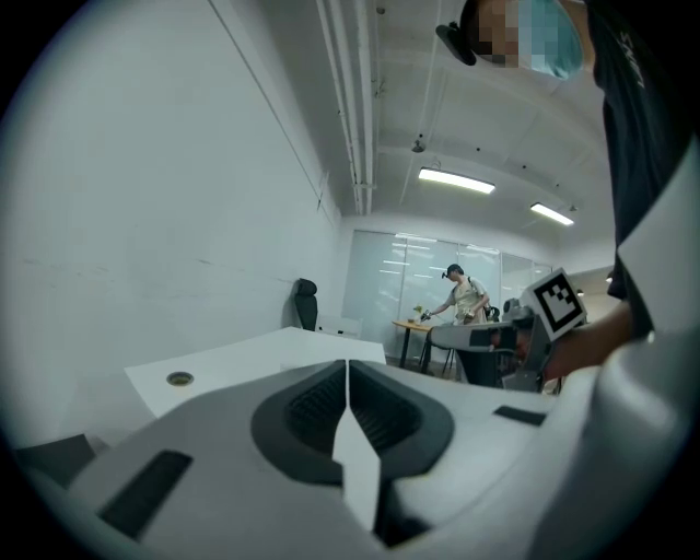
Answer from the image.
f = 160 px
What distance is there between pixel x=479, y=201 and pixel x=276, y=326 in feet? Number only.
15.2
What distance is there between pixel x=487, y=345 and pixel x=247, y=240 in feet? Number only.
3.6
What distance is there between pixel x=311, y=128 and pixel x=388, y=337 in feet? Number only.
10.9
Tell me the distance from the camera to pixel x=479, y=201. (in feet) Number only.
10.0
